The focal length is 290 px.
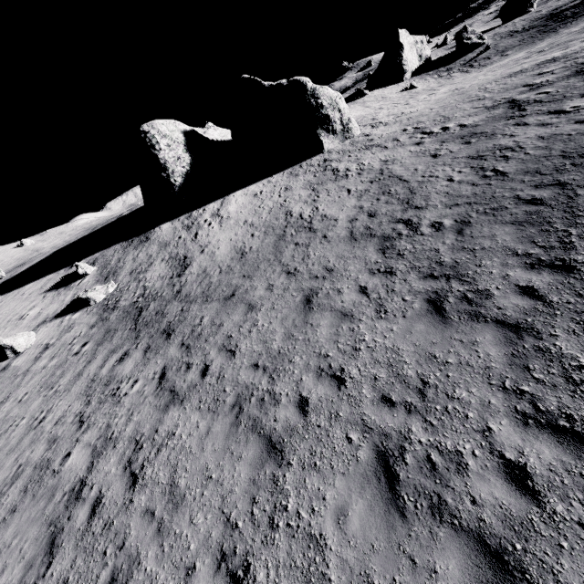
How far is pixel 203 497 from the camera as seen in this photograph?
20.7ft

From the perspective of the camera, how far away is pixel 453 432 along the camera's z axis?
5176 mm

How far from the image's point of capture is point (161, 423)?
339 inches

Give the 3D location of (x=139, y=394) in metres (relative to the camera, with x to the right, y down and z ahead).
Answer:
(-5.29, 3.55, 10.11)

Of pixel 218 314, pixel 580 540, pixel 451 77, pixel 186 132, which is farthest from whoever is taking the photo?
pixel 451 77

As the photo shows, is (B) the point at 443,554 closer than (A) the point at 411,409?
Yes

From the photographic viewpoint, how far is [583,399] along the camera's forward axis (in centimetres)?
471

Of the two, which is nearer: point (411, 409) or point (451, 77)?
point (411, 409)

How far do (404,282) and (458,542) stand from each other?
6148 mm

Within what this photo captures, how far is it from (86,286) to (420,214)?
21000 millimetres

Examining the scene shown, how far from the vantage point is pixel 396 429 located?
18.6 feet

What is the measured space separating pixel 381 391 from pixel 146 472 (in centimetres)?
630

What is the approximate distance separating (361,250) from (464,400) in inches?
267

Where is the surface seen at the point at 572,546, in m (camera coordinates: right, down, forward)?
(3.49, 3.17, 3.64)

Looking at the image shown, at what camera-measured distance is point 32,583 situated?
640cm

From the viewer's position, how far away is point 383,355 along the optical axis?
7133mm

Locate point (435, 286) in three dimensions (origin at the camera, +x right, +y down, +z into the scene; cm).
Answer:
(399, -14, 810)

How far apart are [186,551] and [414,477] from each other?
4547mm

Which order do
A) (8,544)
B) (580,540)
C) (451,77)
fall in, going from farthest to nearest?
(451,77), (8,544), (580,540)

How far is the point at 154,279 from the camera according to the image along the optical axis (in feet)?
57.6

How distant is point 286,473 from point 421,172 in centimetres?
1415

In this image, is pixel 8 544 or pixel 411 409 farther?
pixel 8 544

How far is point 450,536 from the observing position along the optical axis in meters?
4.19
